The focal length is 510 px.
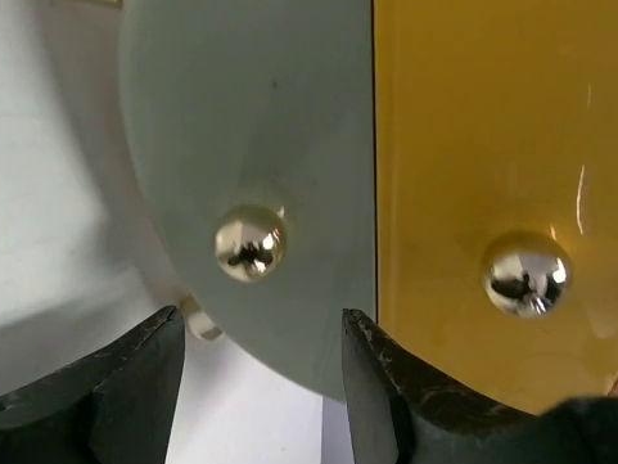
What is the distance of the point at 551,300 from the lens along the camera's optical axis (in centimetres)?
13.2

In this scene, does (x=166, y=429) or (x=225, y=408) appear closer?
(x=166, y=429)

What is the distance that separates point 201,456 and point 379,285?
16.9 centimetres

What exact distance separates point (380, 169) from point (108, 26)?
0.352 ft

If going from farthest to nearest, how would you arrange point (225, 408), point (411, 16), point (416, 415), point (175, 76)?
point (225, 408), point (175, 76), point (411, 16), point (416, 415)

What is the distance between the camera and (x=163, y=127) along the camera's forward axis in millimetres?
138

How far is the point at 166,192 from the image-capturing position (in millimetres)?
153

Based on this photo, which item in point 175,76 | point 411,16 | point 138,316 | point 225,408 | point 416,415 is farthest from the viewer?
point 225,408

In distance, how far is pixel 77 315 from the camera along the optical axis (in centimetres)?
16.2

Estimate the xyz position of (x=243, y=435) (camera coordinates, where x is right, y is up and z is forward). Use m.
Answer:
(-0.044, -0.135, 0.326)

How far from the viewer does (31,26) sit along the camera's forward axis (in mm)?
137

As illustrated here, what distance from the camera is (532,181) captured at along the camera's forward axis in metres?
0.124

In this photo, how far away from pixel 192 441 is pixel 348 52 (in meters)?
0.214

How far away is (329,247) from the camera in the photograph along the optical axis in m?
0.154

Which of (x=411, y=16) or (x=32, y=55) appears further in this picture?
(x=32, y=55)

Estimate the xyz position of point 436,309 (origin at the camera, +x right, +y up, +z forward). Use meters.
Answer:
(0.039, -0.024, 0.158)

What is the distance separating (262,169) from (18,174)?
68 millimetres

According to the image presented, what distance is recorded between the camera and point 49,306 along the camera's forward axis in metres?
0.149

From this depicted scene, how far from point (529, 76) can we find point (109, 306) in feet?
0.493

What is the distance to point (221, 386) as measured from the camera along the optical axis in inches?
11.19

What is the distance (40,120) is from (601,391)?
0.198m

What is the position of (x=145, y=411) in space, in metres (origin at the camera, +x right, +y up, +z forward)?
(-0.034, -0.038, 0.102)

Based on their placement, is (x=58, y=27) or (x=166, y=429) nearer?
(x=166, y=429)
